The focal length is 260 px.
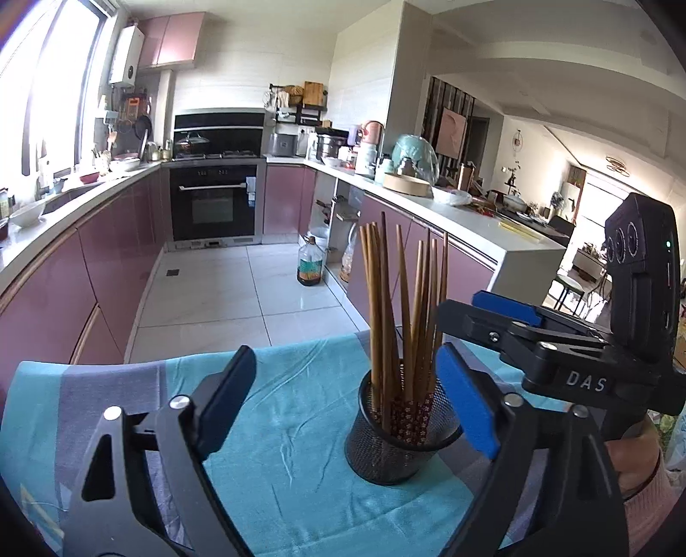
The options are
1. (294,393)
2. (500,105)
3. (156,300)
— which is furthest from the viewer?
(500,105)

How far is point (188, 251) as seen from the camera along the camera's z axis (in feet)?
6.324

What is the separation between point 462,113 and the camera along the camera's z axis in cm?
262.0

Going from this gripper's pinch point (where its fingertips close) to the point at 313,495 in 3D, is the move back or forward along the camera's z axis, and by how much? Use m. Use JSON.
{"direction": "forward", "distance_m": 0.032}

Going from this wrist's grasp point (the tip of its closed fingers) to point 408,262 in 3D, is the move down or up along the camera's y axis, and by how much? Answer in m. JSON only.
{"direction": "up", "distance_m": 0.083}

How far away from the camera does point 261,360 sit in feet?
0.945

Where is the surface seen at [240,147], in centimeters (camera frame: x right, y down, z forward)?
(-93.3, -115.4, 203.9)

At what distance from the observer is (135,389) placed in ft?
0.652

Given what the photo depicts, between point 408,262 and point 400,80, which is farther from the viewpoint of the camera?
point 400,80

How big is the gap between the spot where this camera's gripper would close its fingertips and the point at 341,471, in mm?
153

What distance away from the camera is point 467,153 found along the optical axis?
3.338 meters

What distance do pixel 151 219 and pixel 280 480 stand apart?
1.926 m

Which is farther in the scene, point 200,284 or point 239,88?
point 239,88

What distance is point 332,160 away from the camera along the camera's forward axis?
166.5 cm

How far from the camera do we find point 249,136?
6.684ft

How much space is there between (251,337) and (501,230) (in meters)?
1.217

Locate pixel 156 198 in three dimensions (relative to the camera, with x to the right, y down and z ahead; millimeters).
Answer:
(-1408, -579, 1545)

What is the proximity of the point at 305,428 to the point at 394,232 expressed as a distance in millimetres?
954

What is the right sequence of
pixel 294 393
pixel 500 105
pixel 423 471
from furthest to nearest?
1. pixel 500 105
2. pixel 294 393
3. pixel 423 471

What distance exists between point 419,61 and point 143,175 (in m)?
1.932

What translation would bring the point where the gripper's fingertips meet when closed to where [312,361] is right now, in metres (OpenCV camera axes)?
(-0.038, 0.069, 0.174)

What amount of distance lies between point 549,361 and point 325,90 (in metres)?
2.821

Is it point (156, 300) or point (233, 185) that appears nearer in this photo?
point (156, 300)

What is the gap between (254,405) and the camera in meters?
0.235

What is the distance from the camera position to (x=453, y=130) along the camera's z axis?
266.3cm

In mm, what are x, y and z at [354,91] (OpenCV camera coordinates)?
(83, -1467, 1734)

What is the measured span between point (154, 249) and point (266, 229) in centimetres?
97.6
